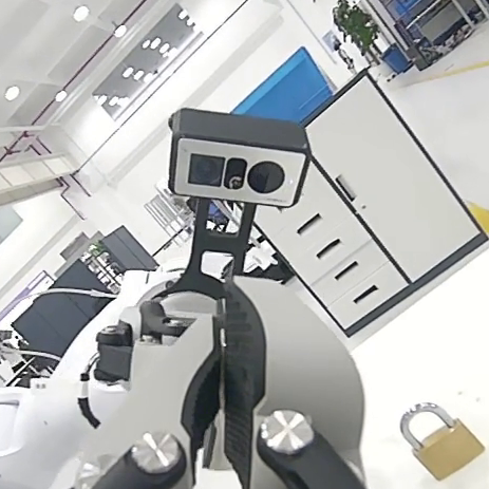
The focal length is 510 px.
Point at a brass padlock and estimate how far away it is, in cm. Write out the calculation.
Location: (453, 444)
Opposite edges: (416, 457), (457, 420)
Size in pixels = √((457 - 416)² + (457 - 420)²) = 55 px
True size ≈ 4.3 cm
Depth = focal length × true size / size in pixels = 510 × 4.3 / 55 = 39.9 cm
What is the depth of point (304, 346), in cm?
10.0
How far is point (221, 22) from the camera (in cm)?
591.5
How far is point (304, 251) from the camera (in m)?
2.39
